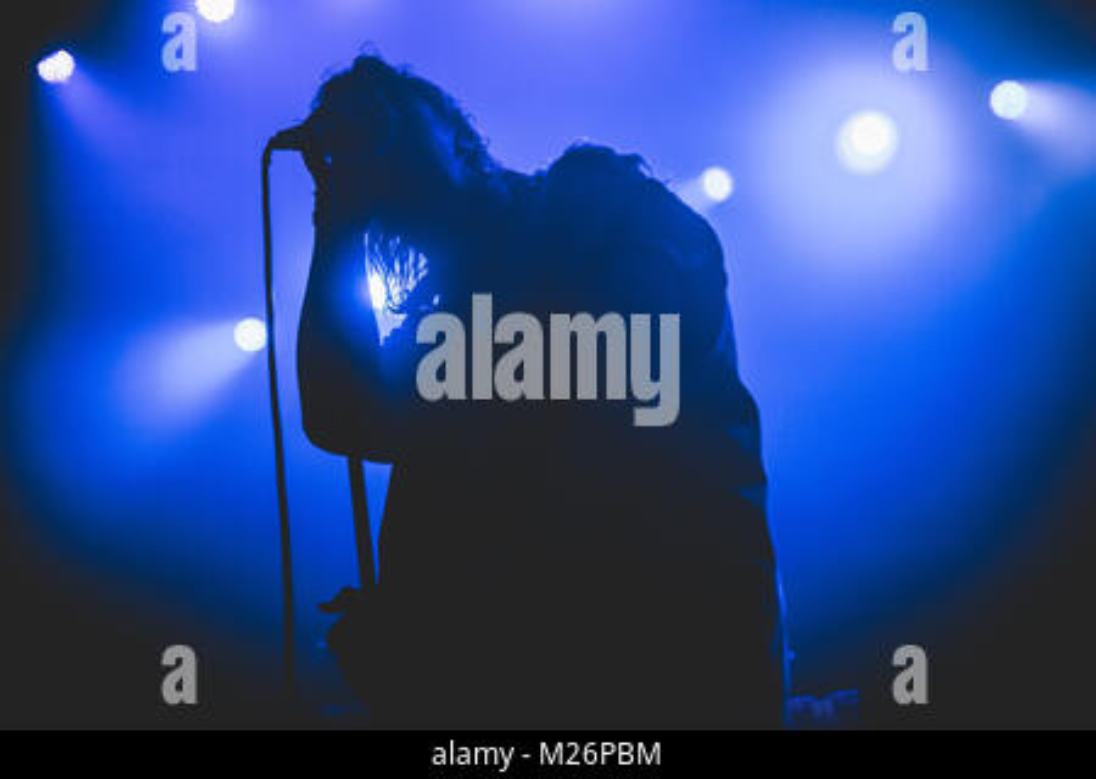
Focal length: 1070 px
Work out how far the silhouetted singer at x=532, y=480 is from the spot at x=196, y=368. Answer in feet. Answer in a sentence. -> The distance of the silhouetted singer at x=532, y=480 from the spot at x=196, y=368 is about 3 feet.
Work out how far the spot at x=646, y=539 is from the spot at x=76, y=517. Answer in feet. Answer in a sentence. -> The distance of the spot at x=646, y=539 from the spot at x=76, y=517 is about 4 feet.
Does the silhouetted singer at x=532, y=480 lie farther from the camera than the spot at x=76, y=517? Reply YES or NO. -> NO
